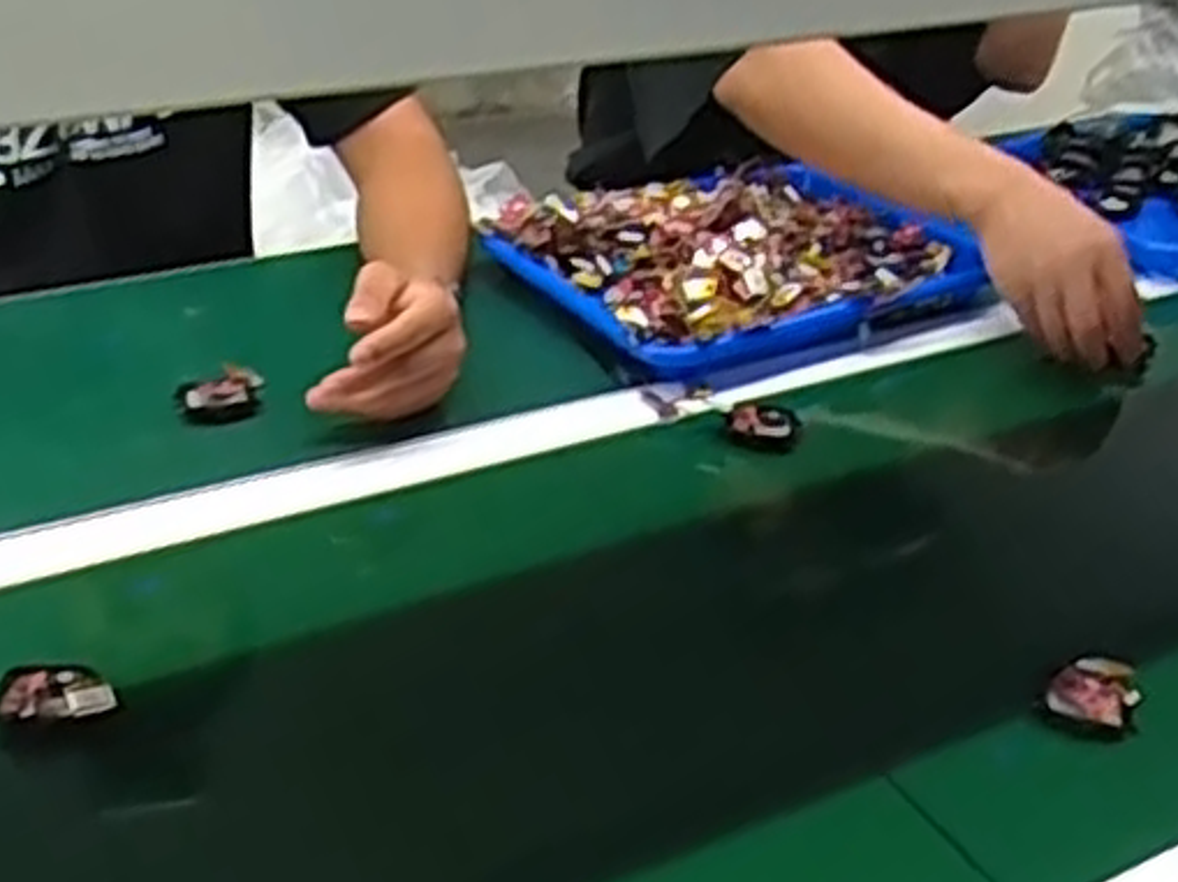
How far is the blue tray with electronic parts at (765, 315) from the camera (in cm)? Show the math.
Edge pixels: (541, 296), (966, 230)
True size ~ 31.9 cm
Size in the image = sqrt((966 - 541)**2 + (296 - 230)**2) = 430 px
Focal length ~ 1370 px
Distance from the camera = focal length * true size / size in the image = 1370 * 31.9 / 430 = 101.6 cm
